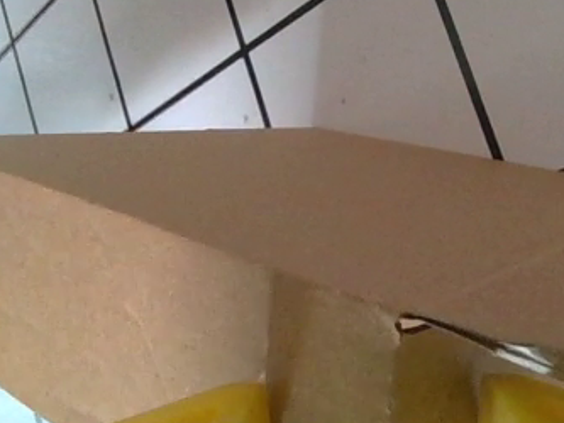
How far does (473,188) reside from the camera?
0.550ft

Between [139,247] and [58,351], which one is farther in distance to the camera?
[58,351]

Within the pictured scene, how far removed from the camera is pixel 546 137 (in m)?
0.210

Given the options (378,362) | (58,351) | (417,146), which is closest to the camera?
(378,362)

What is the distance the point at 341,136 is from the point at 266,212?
0.135 meters

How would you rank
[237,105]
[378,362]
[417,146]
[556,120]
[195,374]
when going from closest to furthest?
[378,362] → [195,374] → [556,120] → [417,146] → [237,105]

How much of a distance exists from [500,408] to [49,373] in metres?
0.093

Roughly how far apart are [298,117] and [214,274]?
0.626ft

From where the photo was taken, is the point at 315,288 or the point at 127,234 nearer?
the point at 315,288

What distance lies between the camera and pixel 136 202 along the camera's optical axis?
12.5 cm

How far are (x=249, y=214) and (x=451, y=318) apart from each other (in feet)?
0.167

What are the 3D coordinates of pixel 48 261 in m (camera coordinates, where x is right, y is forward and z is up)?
(-0.044, 0.134, -0.009)

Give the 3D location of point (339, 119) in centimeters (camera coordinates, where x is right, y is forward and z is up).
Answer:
(2.4, 27.0, 3.8)

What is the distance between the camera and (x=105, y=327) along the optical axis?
12.3 cm

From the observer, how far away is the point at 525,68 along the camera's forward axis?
21.1 centimetres

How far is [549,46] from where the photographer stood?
0.204 meters

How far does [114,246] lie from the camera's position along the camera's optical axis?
0.119 meters

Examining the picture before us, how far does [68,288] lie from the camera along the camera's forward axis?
5.14 inches

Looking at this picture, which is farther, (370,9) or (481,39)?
(370,9)

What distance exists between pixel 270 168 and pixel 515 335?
0.099m

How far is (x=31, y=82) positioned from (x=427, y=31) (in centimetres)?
29.8

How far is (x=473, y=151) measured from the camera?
0.229m

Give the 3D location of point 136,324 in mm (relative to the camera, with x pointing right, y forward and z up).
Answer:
(-24, 117, -19)
